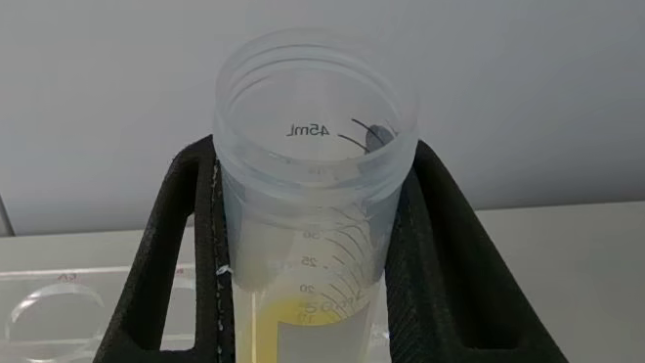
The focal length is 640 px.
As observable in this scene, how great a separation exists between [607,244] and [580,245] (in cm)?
1.3

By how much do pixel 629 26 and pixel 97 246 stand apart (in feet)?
0.90

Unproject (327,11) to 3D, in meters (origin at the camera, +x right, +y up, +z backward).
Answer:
(0.001, 0.074, -0.281)

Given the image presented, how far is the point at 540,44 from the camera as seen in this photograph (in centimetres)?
30.7

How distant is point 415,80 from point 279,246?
0.705 feet

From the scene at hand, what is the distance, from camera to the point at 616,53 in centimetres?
31.6

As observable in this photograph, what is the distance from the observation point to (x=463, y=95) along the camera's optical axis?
0.32 metres

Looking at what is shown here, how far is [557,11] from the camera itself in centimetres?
29.8

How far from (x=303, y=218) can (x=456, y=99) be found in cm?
23.0

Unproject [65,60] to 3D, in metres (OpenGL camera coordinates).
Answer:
(-0.116, 0.055, -0.276)

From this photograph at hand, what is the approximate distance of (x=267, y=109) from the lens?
4.80 inches

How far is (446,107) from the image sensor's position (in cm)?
32.1

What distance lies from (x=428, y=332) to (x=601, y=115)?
0.28 m

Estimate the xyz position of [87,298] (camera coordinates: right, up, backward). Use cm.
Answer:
(-10.6, -5.3, -27.5)

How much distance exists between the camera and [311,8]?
279 millimetres

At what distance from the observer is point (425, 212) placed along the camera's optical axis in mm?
107

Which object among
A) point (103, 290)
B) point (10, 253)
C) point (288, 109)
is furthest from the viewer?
point (10, 253)

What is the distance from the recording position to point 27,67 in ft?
0.90

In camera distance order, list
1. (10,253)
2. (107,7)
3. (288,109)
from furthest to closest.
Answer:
(10,253) → (107,7) → (288,109)

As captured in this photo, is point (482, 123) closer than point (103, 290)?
No

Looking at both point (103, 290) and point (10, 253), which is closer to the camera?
point (103, 290)

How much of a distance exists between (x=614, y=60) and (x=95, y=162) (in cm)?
25.7
